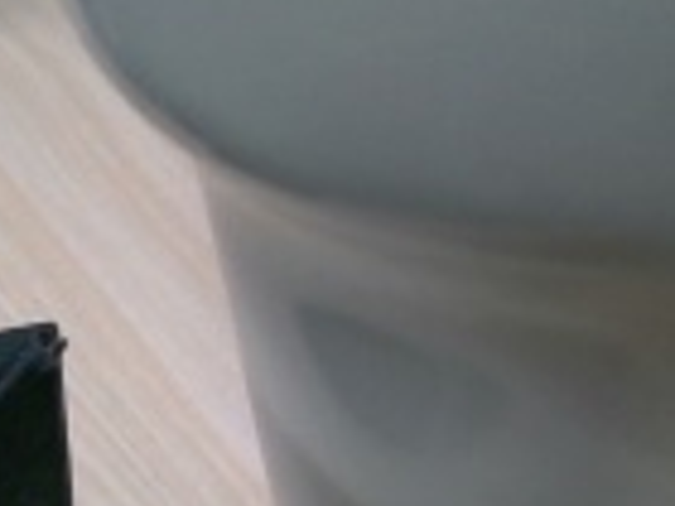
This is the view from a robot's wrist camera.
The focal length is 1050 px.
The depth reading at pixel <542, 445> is 0.09 m.
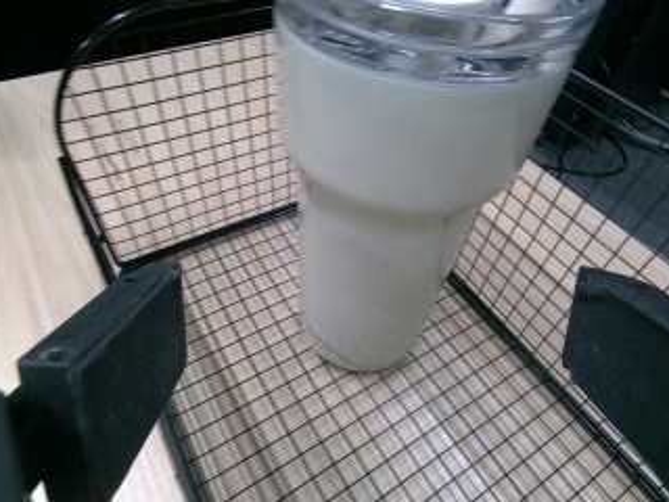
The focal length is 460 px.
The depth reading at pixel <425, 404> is 0.27 m.
